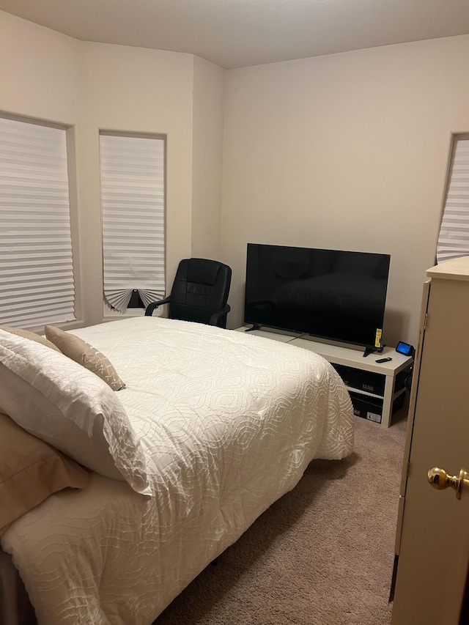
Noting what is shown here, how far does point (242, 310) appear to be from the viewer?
453cm

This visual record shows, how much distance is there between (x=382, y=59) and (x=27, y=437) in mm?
3588

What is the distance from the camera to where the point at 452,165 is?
130 inches

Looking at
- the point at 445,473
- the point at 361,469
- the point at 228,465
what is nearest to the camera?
the point at 445,473

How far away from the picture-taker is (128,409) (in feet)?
5.50

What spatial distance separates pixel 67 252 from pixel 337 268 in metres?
2.30

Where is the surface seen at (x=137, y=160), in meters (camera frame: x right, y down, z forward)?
(-0.86, -1.34, 3.96)

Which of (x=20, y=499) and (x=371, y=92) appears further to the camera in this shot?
(x=371, y=92)

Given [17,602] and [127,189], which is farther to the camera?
[127,189]

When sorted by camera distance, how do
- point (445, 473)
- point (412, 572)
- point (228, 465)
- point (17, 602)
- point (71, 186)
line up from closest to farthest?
point (445, 473) → point (17, 602) → point (412, 572) → point (228, 465) → point (71, 186)

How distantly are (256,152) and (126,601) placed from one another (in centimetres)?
372

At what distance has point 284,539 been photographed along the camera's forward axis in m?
2.04

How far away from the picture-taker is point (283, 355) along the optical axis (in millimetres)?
2391

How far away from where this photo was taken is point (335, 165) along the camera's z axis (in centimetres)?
376

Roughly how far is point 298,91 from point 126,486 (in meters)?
3.60

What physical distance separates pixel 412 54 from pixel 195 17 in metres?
1.60

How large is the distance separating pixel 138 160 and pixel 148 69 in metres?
0.72

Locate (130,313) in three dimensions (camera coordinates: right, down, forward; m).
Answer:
(-0.97, 0.01, 4.20)

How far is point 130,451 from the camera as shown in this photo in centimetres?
128

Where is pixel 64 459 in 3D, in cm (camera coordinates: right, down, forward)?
(-48, 41, 125)

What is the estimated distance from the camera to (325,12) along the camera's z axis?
289 cm

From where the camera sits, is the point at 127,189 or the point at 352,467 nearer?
the point at 352,467

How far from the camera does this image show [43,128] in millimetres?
3600
